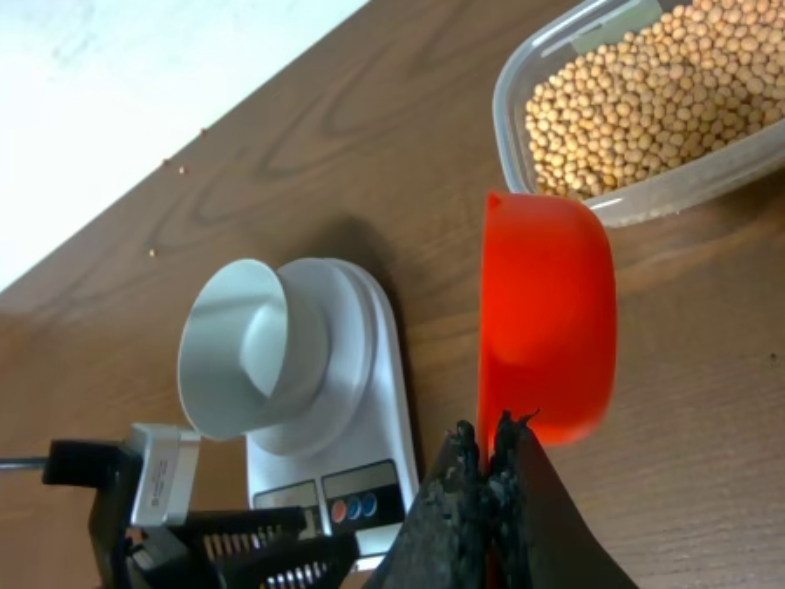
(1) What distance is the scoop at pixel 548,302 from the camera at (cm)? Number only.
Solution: 11
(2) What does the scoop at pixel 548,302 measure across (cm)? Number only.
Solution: 3
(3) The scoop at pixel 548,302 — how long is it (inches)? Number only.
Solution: 2
